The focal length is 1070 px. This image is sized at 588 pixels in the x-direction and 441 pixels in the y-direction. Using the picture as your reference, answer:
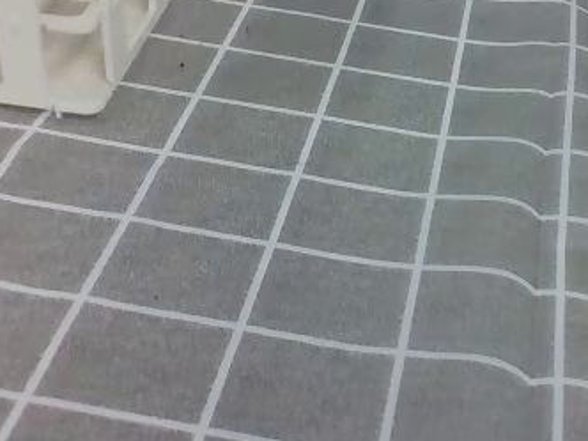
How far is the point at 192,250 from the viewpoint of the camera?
338 millimetres

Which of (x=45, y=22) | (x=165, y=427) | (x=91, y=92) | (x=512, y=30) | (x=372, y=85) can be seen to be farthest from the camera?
(x=512, y=30)

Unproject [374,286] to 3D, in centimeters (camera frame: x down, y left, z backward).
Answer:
(2.0, -2.5, -33.0)

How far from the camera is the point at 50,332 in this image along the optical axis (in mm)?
309

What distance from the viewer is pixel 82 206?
0.35 metres

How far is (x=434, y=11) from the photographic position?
47.3cm

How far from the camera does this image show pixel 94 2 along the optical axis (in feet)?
1.24

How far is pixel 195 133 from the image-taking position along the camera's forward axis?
0.39 meters

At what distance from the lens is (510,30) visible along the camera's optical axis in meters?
0.46

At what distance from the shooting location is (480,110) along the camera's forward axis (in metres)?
0.41

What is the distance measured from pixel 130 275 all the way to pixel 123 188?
4.3 centimetres

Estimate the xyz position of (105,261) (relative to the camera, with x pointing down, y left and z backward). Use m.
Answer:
(0.012, 0.057, -0.332)

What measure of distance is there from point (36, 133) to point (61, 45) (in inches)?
1.29

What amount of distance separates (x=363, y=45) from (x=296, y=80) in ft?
0.14

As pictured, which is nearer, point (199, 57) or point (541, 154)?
point (541, 154)

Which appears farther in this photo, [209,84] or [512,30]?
[512,30]

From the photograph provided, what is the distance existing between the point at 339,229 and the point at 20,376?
0.11 m

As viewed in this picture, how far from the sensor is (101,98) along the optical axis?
394 millimetres

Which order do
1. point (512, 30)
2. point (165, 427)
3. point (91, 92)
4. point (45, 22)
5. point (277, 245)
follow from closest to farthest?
point (165, 427) < point (277, 245) < point (45, 22) < point (91, 92) < point (512, 30)

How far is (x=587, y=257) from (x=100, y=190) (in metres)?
0.16

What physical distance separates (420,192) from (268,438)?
119 millimetres

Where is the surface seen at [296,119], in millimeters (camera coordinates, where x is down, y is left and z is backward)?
(-37, -1, -399)

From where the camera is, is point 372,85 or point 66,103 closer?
point 66,103
